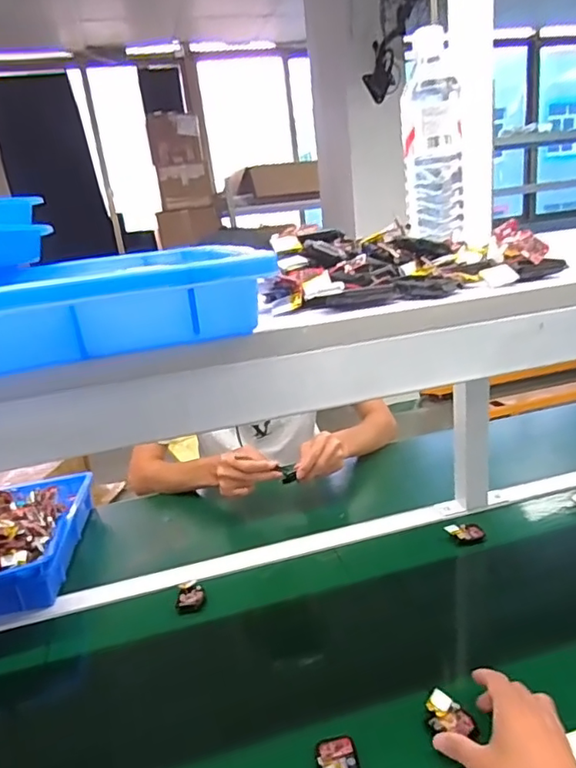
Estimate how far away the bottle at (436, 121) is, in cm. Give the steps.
Opposite edges: (426, 25), (436, 241)
Real size ~ 23.2 cm
Size in pixels = sqrt((436 - 426)**2 + (241 - 25)**2) = 216 px
Focal length ~ 570 px
Depth = focal length * real size / size in pixels = 570 * 23.2 / 216 = 61.2 cm
